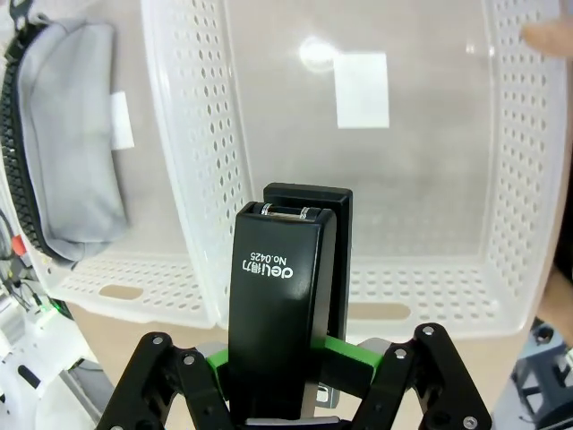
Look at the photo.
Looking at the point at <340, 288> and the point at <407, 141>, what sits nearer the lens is the point at <340, 288>.
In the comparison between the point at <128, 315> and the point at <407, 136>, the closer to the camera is the point at <407, 136>.
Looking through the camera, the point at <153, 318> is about 23.3 cm away.
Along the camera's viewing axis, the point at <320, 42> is 19.3 cm out.
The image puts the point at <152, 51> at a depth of 14.5 cm.
